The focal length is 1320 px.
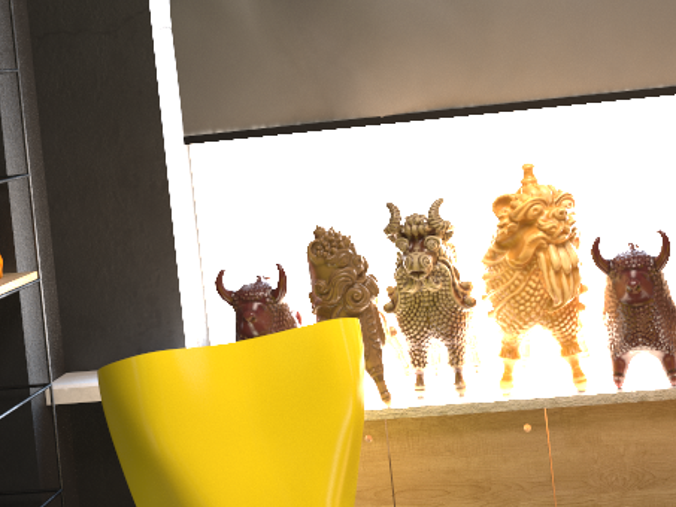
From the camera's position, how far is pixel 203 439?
124 inches

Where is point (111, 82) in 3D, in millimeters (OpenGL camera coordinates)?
(-776, 583, -4510)

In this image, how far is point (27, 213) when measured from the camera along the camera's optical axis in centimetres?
445

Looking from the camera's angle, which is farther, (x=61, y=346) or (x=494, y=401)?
(x=61, y=346)

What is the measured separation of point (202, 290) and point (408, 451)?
1242mm

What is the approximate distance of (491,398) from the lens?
150 inches

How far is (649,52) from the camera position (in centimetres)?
418

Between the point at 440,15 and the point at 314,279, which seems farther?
the point at 440,15

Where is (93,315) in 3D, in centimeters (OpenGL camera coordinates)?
(-84, -21, -465)

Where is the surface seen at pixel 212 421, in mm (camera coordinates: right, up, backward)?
(-291, -384, -3187)

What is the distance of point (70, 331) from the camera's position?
4.67 meters

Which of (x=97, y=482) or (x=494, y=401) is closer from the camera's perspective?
(x=494, y=401)

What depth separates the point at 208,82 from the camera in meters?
4.45

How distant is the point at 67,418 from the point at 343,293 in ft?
4.53

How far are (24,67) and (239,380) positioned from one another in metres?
1.75

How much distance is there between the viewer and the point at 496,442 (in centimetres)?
383

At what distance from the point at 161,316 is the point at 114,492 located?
0.63 metres

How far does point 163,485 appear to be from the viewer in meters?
3.13

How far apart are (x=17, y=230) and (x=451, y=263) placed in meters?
1.48

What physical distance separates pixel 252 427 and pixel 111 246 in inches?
60.7

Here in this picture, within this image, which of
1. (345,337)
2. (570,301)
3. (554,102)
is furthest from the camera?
(554,102)

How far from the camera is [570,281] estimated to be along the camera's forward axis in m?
3.64

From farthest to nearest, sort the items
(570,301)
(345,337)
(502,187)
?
(502,187)
(570,301)
(345,337)
